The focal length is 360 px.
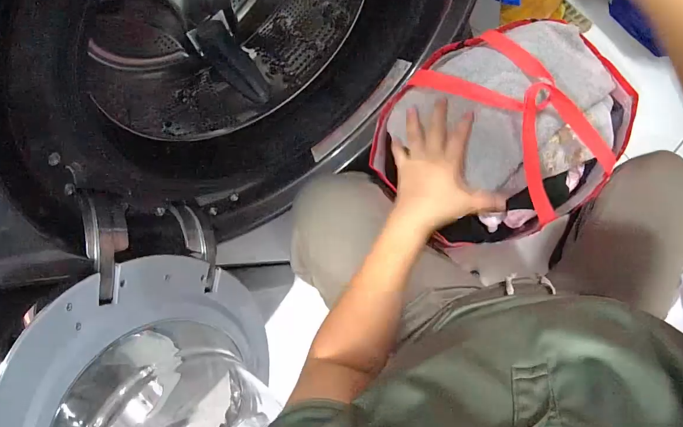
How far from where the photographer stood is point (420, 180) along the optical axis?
40.5cm

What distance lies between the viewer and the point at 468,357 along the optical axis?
23.8 centimetres

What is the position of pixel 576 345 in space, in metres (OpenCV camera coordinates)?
(0.163, 0.089, 0.201)

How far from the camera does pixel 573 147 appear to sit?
1.343ft

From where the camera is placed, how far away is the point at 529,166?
38.2 cm

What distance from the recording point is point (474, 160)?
398 millimetres

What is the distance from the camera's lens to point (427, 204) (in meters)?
0.390

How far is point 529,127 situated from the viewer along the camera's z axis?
35.8 centimetres

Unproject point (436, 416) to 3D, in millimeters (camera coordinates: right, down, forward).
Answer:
(57, 128, 196)

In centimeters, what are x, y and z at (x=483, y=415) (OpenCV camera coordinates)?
(8.6, 12.7, 18.9)

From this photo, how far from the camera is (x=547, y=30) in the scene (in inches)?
15.66

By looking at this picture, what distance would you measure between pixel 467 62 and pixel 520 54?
0.236ft

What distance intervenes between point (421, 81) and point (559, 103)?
0.179m

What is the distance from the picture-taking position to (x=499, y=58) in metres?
0.397
